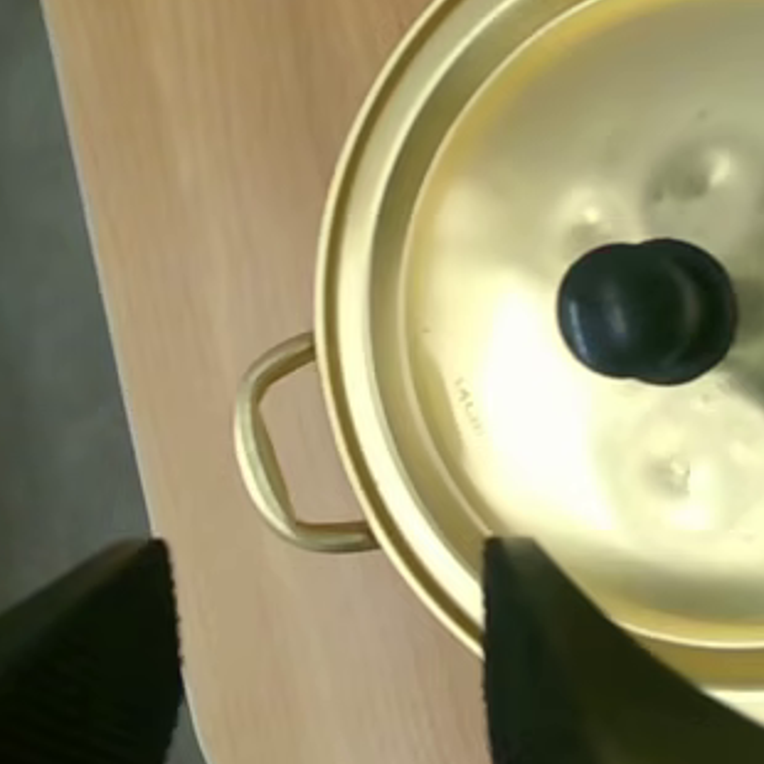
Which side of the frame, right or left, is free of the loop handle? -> right
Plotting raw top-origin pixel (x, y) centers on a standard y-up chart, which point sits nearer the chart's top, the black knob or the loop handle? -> the loop handle
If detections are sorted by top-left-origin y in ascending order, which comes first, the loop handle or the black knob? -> the black knob
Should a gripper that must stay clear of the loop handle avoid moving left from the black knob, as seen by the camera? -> yes
